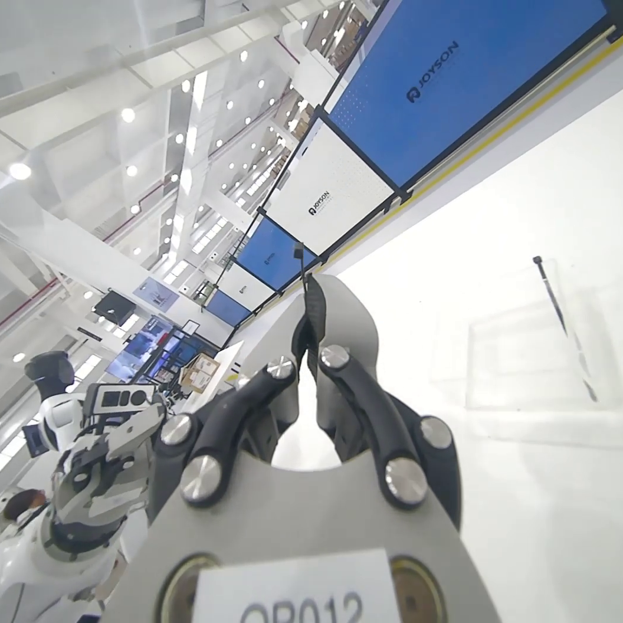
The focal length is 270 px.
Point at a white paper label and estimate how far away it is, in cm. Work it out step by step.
Location: (335, 587)
Opposite edges: (197, 586), (393, 586)
Span in the image = 393 - 197 = 196 px
Real span ≈ 3.4 cm
Depth = focal length · real span / span in the image = 270 · 3.4 / 196 = 4.7 cm
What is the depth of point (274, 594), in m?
0.04
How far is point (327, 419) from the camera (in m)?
0.09
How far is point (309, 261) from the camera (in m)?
3.56
